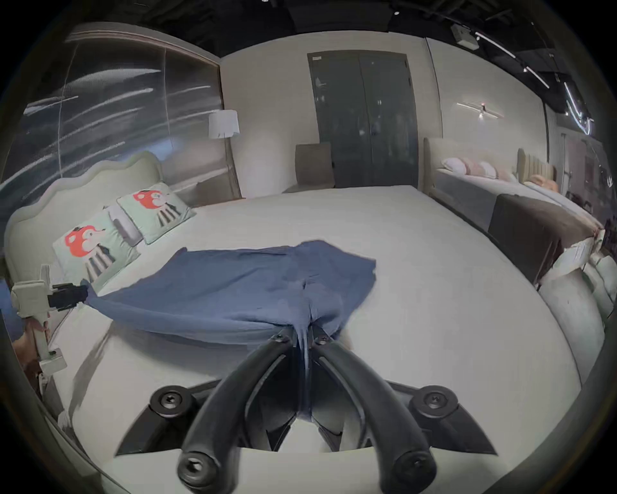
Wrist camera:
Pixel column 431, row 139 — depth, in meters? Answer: Pixel column 431, row 139 is at a depth of 1.882 meters.
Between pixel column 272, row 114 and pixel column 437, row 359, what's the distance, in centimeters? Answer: In the real scene, pixel column 272, row 114 and pixel column 437, row 359 are separated by 290.2 centimeters, point to point.
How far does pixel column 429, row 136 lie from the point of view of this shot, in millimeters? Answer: From the viewpoint of this photo, pixel column 429, row 136 is 1975 millimeters away.
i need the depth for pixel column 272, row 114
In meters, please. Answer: The camera is separated from pixel column 272, row 114 by 2.113 meters.
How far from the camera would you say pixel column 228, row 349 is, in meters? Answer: From the lens, pixel column 228, row 349 is about 0.213 meters away.
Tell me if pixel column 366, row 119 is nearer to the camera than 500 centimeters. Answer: yes
